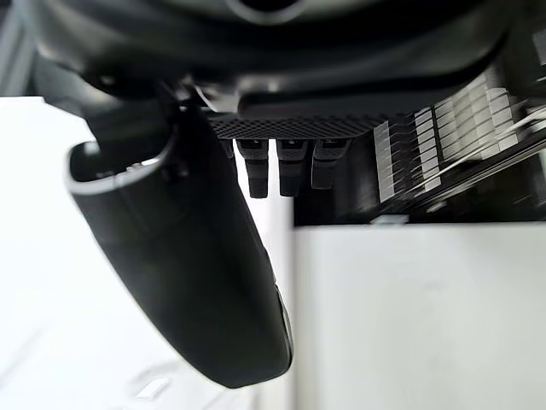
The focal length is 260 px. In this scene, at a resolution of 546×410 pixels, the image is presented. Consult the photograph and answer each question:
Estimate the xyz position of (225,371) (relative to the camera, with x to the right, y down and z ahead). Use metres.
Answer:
(-0.015, 0.048, 0.076)

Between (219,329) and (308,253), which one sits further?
(308,253)

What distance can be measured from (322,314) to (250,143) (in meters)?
0.383

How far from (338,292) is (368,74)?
1.463 ft

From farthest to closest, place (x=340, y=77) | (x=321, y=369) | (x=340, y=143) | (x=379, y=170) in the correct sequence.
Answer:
1. (x=379, y=170)
2. (x=321, y=369)
3. (x=340, y=143)
4. (x=340, y=77)

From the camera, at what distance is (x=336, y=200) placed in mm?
511

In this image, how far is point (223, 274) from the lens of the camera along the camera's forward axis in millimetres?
61

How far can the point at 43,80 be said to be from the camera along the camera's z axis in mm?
47

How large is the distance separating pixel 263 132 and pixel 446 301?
537 mm

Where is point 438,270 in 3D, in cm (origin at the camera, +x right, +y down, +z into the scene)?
(30.5, 11.8, 48.7)

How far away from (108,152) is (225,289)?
0.128ft

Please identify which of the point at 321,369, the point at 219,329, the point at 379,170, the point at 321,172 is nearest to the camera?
the point at 219,329

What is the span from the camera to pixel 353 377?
0.409m

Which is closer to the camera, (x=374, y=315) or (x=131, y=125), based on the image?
(x=131, y=125)

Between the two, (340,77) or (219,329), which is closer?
(340,77)

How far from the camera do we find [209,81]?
0.157 ft

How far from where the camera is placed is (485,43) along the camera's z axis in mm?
43

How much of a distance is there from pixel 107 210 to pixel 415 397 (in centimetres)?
54.0

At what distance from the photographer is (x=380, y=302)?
1.487 feet

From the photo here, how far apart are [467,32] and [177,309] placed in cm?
7.8

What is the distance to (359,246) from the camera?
482 millimetres

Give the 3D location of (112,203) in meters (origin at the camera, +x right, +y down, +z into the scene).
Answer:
(-0.030, -0.001, 0.047)

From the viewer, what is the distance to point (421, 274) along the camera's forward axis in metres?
0.480
